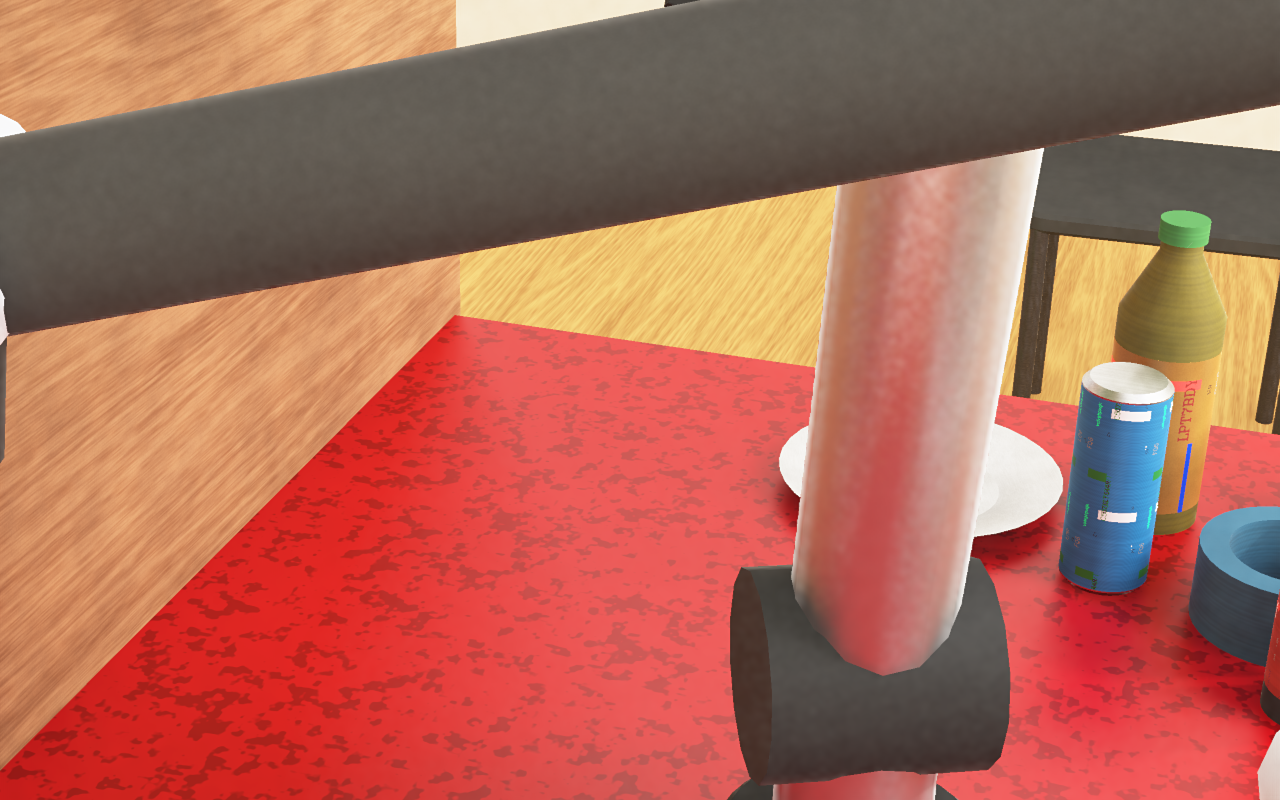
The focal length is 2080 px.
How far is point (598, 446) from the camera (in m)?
1.414
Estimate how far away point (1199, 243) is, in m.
1.256
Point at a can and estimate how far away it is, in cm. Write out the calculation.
Position in the image: (1115, 477)
Edges: (1098, 594), (1131, 363)
Size in pixels = sqrt((1131 - 1098)^2 + (594 - 363)^2) = 233 px
Real size ≈ 14.0 cm
Distance = focal length * real size / size in pixels = 2080 * 14.0 / 233 = 125.0 cm
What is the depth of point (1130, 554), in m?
1.235
